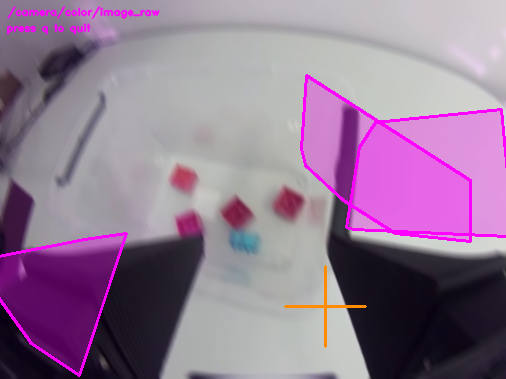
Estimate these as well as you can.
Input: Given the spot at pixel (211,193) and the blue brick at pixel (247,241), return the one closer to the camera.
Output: the blue brick at pixel (247,241)
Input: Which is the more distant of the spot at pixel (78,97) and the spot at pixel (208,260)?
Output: the spot at pixel (78,97)
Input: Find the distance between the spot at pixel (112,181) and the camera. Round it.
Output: approximately 40 cm
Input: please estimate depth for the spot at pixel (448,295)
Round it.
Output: approximately 4 cm
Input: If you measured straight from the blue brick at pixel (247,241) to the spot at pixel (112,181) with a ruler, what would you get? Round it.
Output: approximately 29 cm
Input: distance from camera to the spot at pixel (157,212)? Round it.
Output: approximately 36 cm
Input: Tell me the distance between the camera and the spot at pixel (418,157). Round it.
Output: approximately 32 cm
